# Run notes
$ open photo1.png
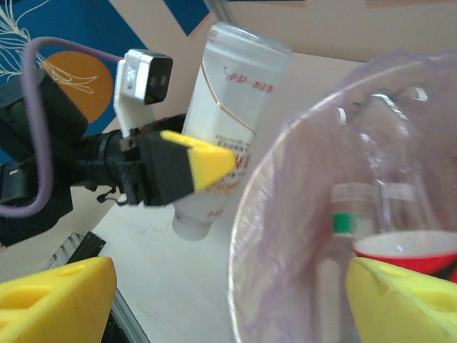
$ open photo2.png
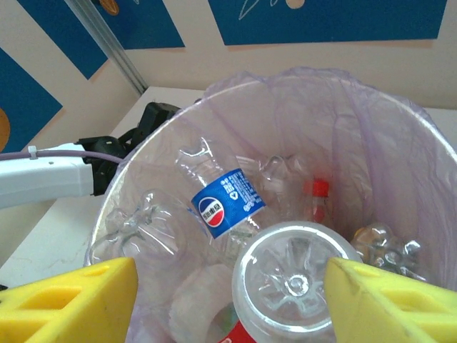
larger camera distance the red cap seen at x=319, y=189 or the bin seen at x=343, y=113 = red cap
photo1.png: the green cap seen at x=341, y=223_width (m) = 0.016
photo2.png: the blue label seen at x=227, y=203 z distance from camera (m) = 0.238
